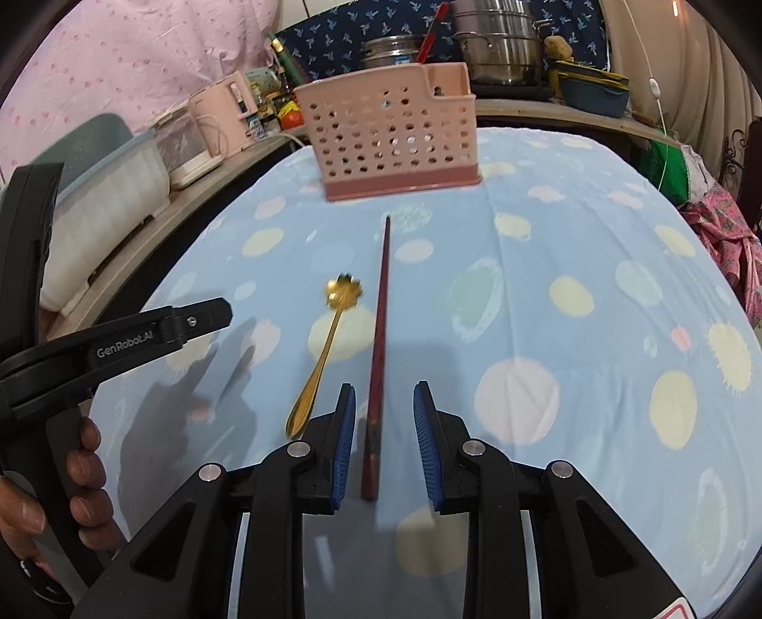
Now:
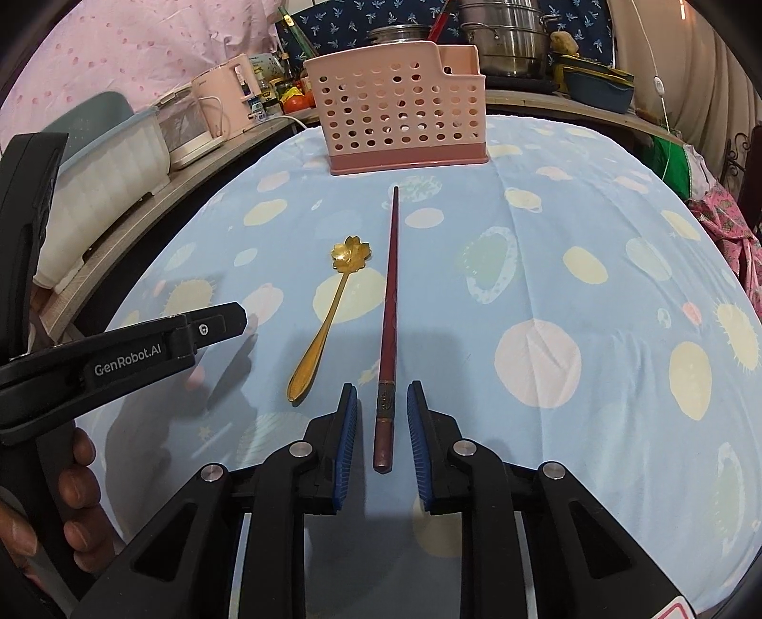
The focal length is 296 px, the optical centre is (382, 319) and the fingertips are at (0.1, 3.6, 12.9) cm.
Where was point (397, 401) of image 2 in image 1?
[383, 438]
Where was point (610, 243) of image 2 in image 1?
[599, 269]
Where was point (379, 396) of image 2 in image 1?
[367, 435]
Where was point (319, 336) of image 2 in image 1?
[314, 376]
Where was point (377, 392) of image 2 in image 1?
[365, 431]
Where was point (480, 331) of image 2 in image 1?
[462, 371]
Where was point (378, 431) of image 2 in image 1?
[366, 466]
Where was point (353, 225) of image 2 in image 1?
[345, 260]
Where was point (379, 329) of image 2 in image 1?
[368, 370]
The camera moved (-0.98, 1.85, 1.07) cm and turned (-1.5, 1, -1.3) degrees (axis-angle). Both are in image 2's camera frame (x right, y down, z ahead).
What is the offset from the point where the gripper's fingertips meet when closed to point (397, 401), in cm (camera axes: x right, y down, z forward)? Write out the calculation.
Match in image 1: (383, 438)
Lens distortion: too large to triangulate
Depth by eye ~ 12.8 cm
Right of the camera = (x - centre x) * depth / focal length = (397 - 382) * 12.8 / 296 = 0.6 cm
Down from the camera = (y - centre y) * depth / focal length = (401 - 319) * 12.8 / 296 = 3.5 cm
From the fingertips = (right, down, depth) - fingertips = (0.6, 3.5, 12.8) - (0.1, 3.6, 12.9) = (0.5, -0.1, -0.1) cm
Between the fingers? yes
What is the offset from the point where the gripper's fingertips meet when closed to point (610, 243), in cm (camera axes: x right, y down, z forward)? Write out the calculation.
Match in image 1: (599, 269)
Lens distortion: too large to triangulate
Depth by eye ~ 16.7 cm
Right of the camera ~ 17.0 cm
Down from the camera ~ -5.7 cm
From the fingertips = (right, down, depth) - fingertips = (17.0, -5.7, 16.7) - (0.1, 3.6, 12.9) = (16.9, -9.3, 3.8) cm
Between the fingers? no
